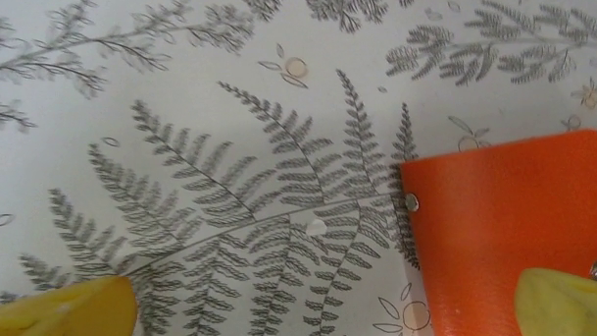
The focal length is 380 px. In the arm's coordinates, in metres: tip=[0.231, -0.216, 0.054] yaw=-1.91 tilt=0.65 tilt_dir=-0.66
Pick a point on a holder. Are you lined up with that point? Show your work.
Holder: pixel (510, 239)
Where the gripper would land if it went straight down: (298, 269)
Error right in the image ≈ 0.069 m
Error up in the image ≈ 0.008 m
Image right, in the arm's axes = (cos(yaw), sin(yaw)) = (cos(-1.91), sin(-1.91)) = (-0.333, -0.943)
Image up, in the arm's axes = (-sin(yaw), cos(yaw)) = (0.943, -0.333)
Move = error right · image right + error up · image up = 0.069 · (-0.333, -0.943) + 0.008 · (0.943, -0.333) = (-0.015, -0.068) m
Target = tip + move = (0.231, -0.216) + (-0.015, -0.068) = (0.216, -0.284) m
Length of the move = √((-0.015)² + (-0.068)²) = 0.070 m
Lined up (within 0.02 m)? 0.070 ≥ 0.02, so no
